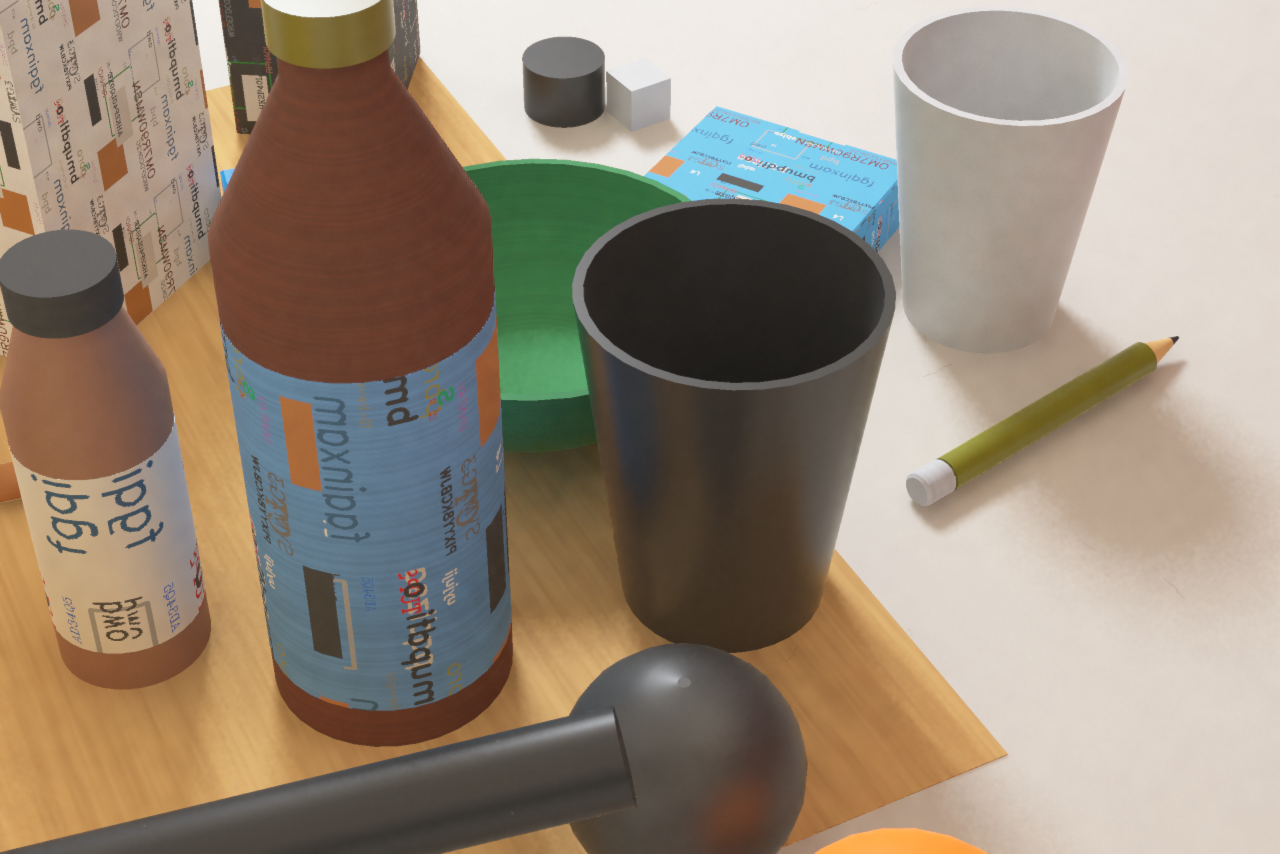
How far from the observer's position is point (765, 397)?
0.55 m

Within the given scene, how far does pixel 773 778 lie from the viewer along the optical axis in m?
0.53

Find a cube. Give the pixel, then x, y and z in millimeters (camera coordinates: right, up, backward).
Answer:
(638, 94), at (-1, 131, -838)

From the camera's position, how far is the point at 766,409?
0.55m

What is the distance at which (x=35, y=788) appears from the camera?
23.07 inches

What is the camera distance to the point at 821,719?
606 mm

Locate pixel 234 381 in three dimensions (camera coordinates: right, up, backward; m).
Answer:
(-0.102, 0.011, -0.536)

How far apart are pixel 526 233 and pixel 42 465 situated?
0.772ft

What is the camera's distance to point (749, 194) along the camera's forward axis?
30.30 inches

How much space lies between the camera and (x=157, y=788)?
1.923 ft

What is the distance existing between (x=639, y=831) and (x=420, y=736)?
3.89 inches

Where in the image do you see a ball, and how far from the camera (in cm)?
(698, 755), 51.9 cm

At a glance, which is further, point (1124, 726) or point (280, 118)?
point (1124, 726)

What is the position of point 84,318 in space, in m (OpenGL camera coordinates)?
(-0.141, 0.028, -0.540)

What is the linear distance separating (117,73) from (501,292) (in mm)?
149

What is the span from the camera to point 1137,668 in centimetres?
62.3

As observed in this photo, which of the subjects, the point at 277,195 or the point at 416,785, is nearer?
the point at 416,785

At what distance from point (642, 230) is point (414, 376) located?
113mm
